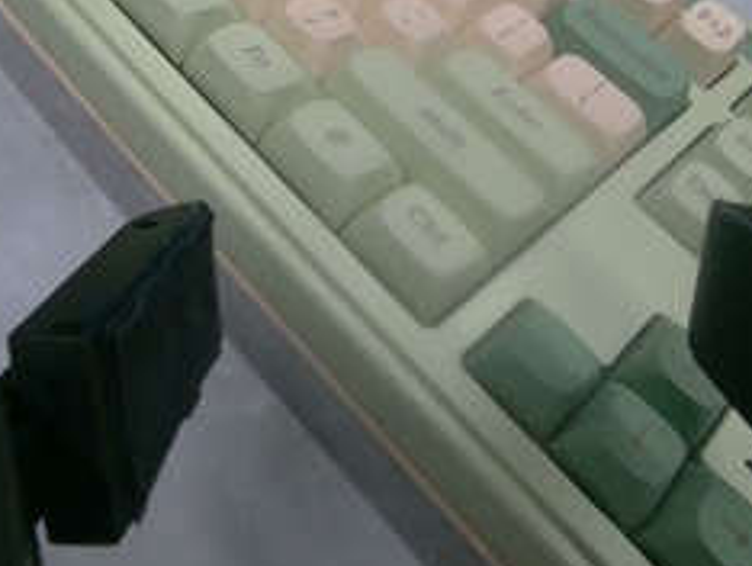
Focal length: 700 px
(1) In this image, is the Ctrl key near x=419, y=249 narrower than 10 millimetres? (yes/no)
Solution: no
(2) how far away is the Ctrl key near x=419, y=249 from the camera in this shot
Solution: Close to 119 millimetres.
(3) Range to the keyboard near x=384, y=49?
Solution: Around 143 millimetres.
